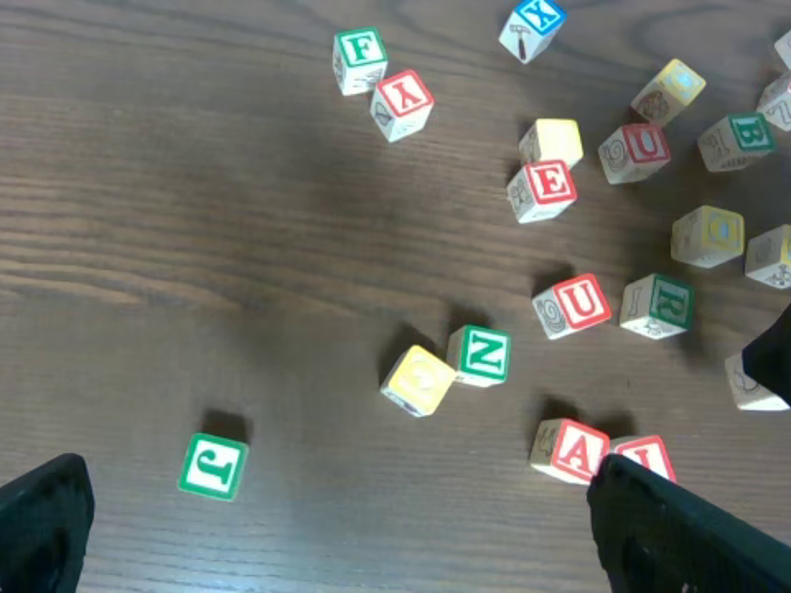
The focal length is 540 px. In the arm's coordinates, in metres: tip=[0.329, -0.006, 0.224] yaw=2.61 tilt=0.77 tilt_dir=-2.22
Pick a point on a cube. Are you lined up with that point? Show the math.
Cube: pixel (572, 307)
Spot straight below the gripper: (290, 471)
Error right in the image ≈ 0.168 m
Error up in the image ≈ 0.097 m
Image right, in the arm's axes = (cos(yaw), sin(yaw)) = (cos(2.61), sin(2.61)) = (-0.862, 0.507)
Image up, in the arm's axes = (-sin(yaw), cos(yaw)) = (-0.507, -0.862)
Move = error right × image right + error up × image up = 0.168 × (-0.862, 0.507) + 0.097 × (-0.507, -0.862) = (-0.194, 0.002) m
Goal = tip + move = (0.329, -0.006) + (-0.194, 0.002) = (0.135, -0.004) m
Distance to move = √((-0.194)² + 0.002²) = 0.194 m
Lined up (within 0.02 m)? 0.194 ≥ 0.02, so no
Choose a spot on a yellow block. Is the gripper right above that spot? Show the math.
Yellow block: pixel (679, 79)
Spot straight below the gripper: (290, 471)
Error right in the image ≈ 0.269 m
Error up in the image ≈ 0.271 m
Image right, in the arm's axes = (cos(yaw), sin(yaw)) = (cos(2.61), sin(2.61)) = (-0.862, 0.507)
Image up, in the arm's axes = (-sin(yaw), cos(yaw)) = (-0.507, -0.862)
Move = error right × image right + error up × image up = 0.269 × (-0.862, 0.507) + 0.271 × (-0.507, -0.862) = (-0.369, -0.097) m
Goal = tip + move = (0.329, -0.006) + (-0.369, -0.097) = (-0.040, -0.103) m
Distance to move = √((-0.369)² + (-0.097)²) = 0.382 m
Lined up (within 0.02 m)? 0.382 ≥ 0.02, so no
